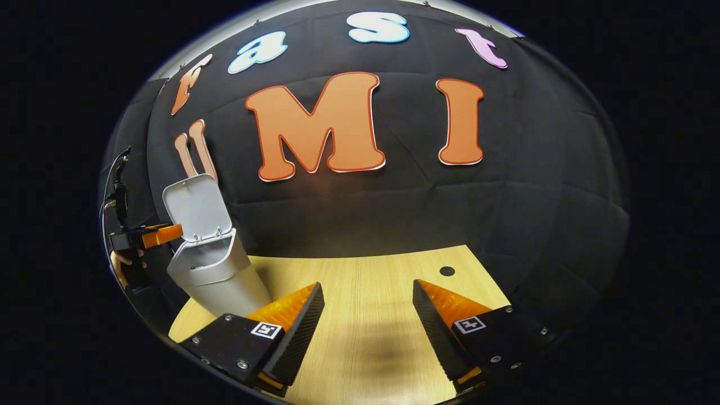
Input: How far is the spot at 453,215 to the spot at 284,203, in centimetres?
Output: 57.5 cm
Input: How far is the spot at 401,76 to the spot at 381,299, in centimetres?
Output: 71.7 cm
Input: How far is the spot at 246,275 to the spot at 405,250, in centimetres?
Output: 54.8 cm
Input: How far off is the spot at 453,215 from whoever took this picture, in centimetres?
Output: 57.7 cm
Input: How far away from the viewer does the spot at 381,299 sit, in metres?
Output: 0.473 m
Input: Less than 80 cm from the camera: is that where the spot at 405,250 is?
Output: yes
